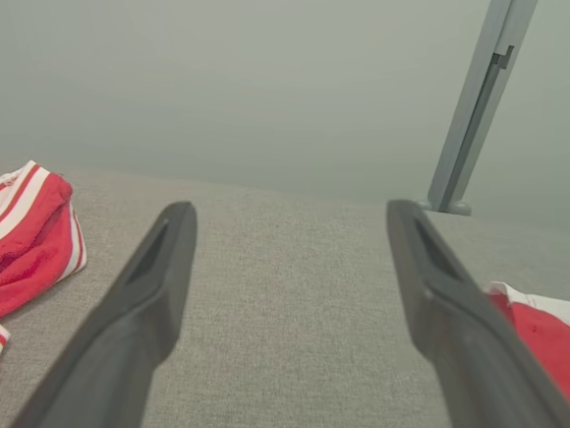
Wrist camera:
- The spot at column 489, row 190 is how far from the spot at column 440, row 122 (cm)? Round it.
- Close to 16 cm.
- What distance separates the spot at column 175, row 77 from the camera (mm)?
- It's about 662 mm away.
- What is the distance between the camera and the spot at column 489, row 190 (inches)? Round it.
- Maybe 31 in.
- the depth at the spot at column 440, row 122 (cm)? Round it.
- 72 cm, roughly.
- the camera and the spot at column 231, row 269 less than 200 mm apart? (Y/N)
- N
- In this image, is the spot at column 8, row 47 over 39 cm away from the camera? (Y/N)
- Y
